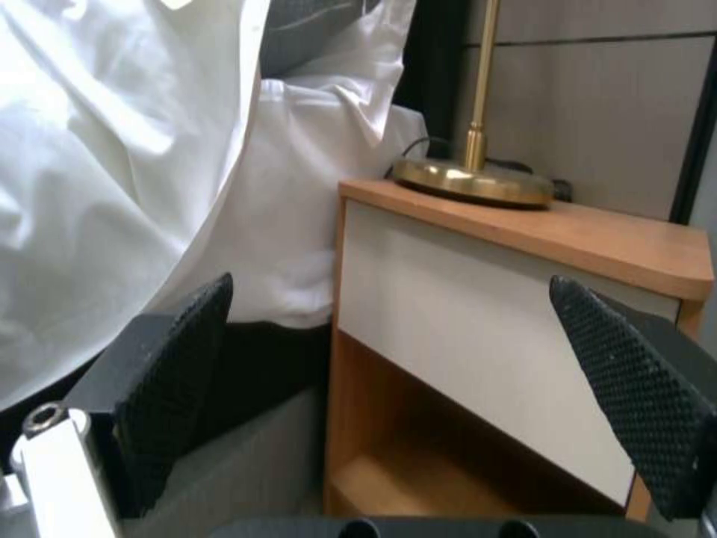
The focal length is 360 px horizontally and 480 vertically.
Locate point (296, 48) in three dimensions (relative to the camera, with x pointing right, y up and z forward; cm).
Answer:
(-8.1, 21.8, 47.9)

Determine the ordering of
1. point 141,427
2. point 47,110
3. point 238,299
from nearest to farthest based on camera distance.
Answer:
1. point 141,427
2. point 47,110
3. point 238,299

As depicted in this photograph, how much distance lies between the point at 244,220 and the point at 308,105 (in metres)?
0.14

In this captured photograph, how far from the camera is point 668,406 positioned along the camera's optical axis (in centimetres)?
7.6

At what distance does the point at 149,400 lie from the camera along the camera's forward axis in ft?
0.26

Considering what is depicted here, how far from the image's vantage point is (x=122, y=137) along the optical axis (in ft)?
0.88

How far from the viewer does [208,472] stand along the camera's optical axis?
18.89 inches

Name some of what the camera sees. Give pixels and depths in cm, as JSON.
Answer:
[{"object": "brass lamp", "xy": [470, 178], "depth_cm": 45.3}]

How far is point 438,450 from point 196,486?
428mm

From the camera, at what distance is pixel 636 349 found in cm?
8.4

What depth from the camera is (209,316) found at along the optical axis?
0.10 meters

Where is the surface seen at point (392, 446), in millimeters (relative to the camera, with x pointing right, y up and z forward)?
(64, -250, 678)

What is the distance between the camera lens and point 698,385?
72mm

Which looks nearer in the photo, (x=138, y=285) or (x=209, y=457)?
(x=138, y=285)

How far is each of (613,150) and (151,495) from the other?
2.149ft

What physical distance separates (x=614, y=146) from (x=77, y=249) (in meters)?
0.67

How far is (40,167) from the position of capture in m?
0.24

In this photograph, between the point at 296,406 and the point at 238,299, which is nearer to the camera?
the point at 238,299
